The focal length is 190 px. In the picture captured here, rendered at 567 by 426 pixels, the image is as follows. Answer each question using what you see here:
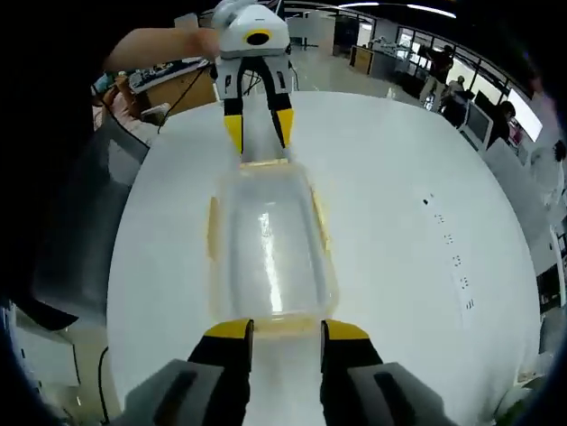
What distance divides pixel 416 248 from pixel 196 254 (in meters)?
0.330

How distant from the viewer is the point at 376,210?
0.279 meters

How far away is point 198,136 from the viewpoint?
1.342 feet

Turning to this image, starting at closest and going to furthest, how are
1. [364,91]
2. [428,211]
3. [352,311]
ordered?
1. [352,311]
2. [428,211]
3. [364,91]

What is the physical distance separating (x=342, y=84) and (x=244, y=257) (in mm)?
3480

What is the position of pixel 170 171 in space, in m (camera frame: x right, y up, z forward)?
(-0.235, 0.092, 0.342)

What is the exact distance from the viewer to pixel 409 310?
0.188 m

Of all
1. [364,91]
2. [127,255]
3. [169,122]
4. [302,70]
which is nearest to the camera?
[127,255]

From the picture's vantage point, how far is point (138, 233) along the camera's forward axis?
0.848 feet

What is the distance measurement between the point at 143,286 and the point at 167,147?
346mm

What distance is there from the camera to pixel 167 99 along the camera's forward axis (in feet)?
4.506

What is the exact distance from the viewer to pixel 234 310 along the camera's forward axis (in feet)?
0.652

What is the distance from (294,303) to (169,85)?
2.041 meters

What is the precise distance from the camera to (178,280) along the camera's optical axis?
217 millimetres

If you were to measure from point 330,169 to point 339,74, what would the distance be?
13.162ft

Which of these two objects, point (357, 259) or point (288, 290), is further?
point (357, 259)

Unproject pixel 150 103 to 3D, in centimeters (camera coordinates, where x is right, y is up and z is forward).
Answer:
(-137.8, 118.1, 136.7)

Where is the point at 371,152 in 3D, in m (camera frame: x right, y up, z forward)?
(0.191, 0.136, 0.368)

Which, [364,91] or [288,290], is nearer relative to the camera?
[288,290]

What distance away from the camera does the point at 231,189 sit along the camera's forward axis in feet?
0.997

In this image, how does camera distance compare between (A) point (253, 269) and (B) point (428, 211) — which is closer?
(A) point (253, 269)

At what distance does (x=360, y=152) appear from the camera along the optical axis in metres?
0.365

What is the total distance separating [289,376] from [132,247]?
12.00 inches
